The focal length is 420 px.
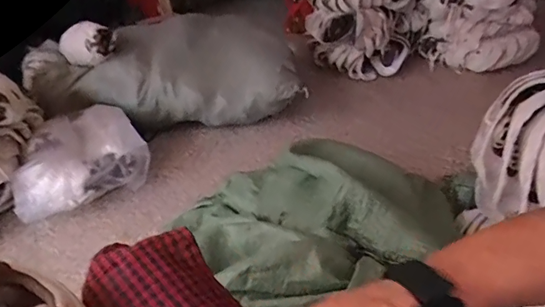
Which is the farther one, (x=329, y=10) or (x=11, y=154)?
(x=329, y=10)

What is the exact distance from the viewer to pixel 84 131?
1.23 m

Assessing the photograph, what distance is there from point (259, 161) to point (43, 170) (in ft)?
1.93

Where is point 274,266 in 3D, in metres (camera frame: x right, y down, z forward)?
(0.003, 0.182, 0.683)

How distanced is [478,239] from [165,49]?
1382mm

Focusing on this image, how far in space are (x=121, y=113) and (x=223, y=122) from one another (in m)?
0.33

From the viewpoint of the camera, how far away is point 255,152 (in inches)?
52.67

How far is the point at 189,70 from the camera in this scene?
4.766 feet

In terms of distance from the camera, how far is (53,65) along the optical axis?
4.553 feet

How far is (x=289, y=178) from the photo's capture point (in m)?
0.97

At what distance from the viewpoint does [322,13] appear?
1.60 metres

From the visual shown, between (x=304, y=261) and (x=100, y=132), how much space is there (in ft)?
2.62

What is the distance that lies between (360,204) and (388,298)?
1.541 feet

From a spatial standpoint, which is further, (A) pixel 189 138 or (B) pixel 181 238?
(A) pixel 189 138

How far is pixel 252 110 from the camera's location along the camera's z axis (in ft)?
4.55

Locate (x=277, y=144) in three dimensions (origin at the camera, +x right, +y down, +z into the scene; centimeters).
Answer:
(1.6, -2.7, 135.0)

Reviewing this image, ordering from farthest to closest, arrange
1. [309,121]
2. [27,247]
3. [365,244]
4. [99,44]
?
[309,121], [99,44], [27,247], [365,244]

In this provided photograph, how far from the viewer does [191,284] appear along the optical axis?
39.9 cm

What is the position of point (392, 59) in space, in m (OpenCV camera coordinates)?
(0.467, -0.365, 1.654)

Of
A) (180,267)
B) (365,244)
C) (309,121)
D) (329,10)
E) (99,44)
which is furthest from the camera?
(329,10)

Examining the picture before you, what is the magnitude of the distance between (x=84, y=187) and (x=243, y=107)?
0.55m

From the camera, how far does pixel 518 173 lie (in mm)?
733

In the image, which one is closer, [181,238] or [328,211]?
[181,238]
